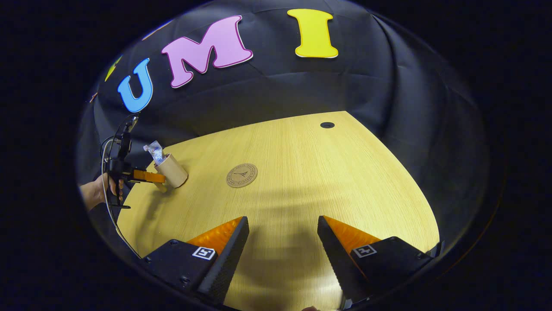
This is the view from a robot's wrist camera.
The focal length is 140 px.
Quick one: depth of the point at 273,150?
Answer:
I'd say 17.2 inches.
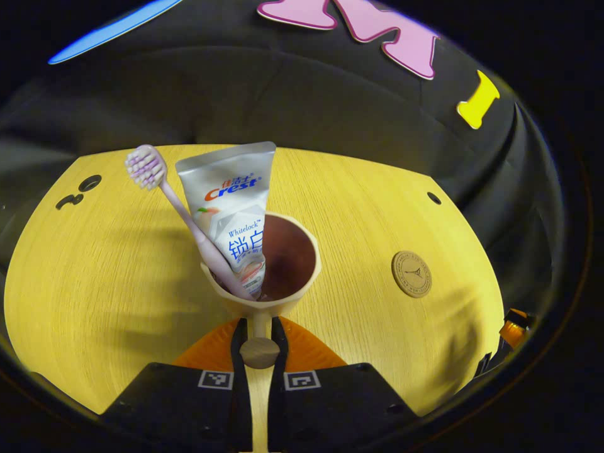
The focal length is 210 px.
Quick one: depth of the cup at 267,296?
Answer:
I'd say 7.6 inches.
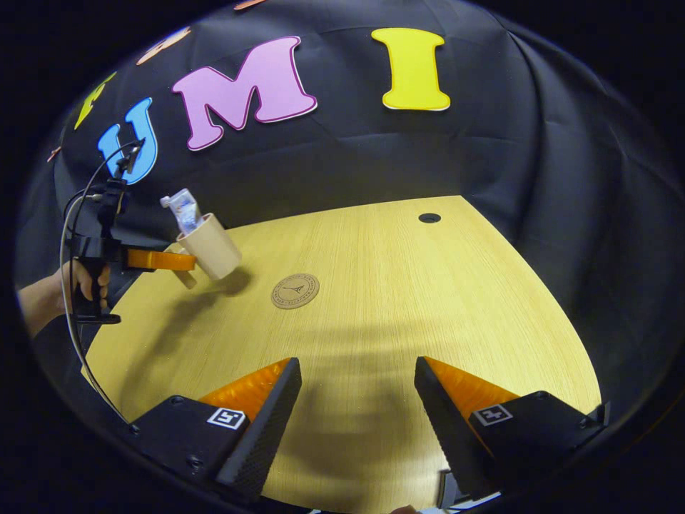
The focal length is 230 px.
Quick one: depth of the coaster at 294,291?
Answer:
I'd say 15.9 inches.
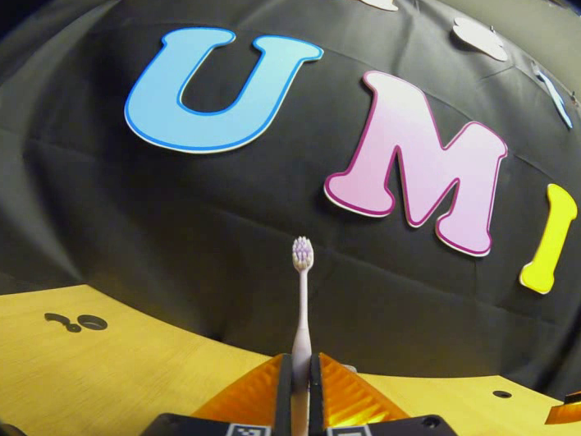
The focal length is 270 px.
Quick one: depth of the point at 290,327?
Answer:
I'd say 15.6 inches.
